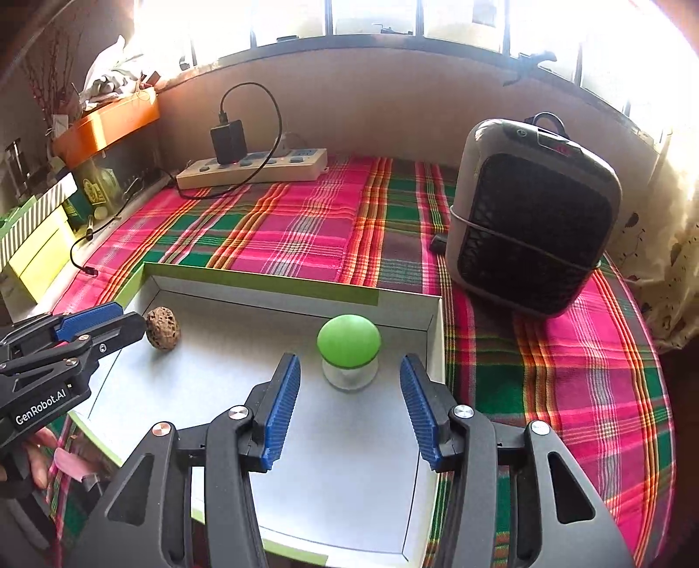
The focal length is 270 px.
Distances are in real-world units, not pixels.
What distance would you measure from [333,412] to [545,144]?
200 mm

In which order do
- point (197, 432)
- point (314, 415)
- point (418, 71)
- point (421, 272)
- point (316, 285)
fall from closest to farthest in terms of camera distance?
point (197, 432) < point (314, 415) < point (316, 285) < point (421, 272) < point (418, 71)

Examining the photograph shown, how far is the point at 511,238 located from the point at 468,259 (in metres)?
0.037

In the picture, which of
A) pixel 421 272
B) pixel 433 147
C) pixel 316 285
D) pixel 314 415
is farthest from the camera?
pixel 433 147

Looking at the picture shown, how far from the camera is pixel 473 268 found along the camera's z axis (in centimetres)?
17.5

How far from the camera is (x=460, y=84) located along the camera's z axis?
290mm

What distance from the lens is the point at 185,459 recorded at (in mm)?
61

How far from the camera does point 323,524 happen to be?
99mm

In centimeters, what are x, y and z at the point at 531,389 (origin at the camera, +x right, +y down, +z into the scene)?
(12.4, 6.5, 14.2)

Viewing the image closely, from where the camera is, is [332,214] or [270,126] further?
[270,126]

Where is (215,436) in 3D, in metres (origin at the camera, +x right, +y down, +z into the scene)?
(-0.038, 0.041, 0.063)

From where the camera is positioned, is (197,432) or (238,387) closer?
(197,432)

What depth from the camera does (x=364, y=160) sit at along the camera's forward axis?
0.401 metres

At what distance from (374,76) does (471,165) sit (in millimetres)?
308

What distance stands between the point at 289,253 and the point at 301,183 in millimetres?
153

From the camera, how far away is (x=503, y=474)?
0.108 m

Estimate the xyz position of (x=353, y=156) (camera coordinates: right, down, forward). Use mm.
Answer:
(10, -232, 414)

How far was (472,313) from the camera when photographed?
0.614 ft

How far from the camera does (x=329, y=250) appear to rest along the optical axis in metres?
0.241

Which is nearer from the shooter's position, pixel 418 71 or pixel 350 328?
pixel 350 328

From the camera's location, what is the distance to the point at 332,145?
0.414 metres

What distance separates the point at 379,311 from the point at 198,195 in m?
0.352

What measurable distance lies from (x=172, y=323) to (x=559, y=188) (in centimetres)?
26.9
